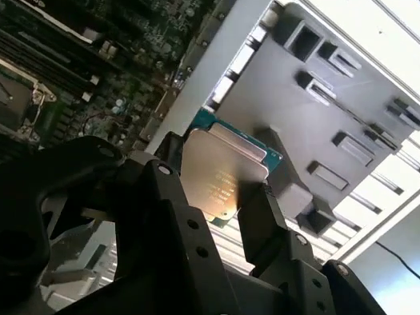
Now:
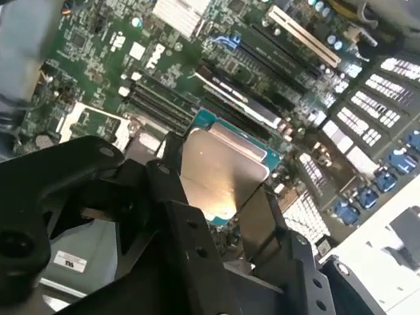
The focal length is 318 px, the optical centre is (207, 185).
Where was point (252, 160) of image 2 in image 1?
moved
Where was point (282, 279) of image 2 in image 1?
on the gripper
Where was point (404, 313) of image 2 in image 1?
hidden
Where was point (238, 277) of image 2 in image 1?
on the gripper
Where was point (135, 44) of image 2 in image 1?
out of view
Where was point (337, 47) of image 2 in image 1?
out of view
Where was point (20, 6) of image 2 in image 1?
out of view
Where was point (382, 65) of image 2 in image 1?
out of view
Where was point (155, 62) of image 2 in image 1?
out of view
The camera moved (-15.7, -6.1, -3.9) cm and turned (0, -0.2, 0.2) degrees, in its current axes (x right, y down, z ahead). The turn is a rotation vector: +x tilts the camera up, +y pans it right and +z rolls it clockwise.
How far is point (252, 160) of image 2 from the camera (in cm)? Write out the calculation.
In image 1: it moved, so can't triangulate
Depth by eye ≈ 14.2 cm
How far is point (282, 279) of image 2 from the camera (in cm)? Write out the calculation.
In image 1: it moves with the camera, so can't triangulate
Depth by eye ≈ 9.9 cm
